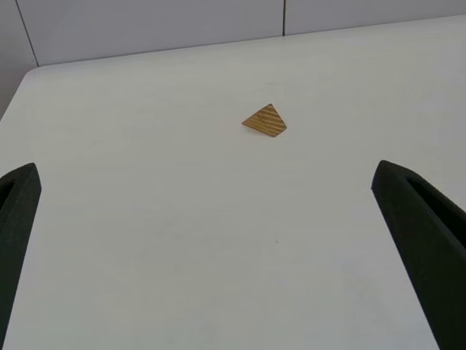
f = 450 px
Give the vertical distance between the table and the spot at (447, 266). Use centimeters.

About 21.0 centimetres

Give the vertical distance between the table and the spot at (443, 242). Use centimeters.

About 21.2 centimetres

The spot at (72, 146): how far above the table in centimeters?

About 0.0 centimetres

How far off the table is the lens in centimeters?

About 28.5 centimetres

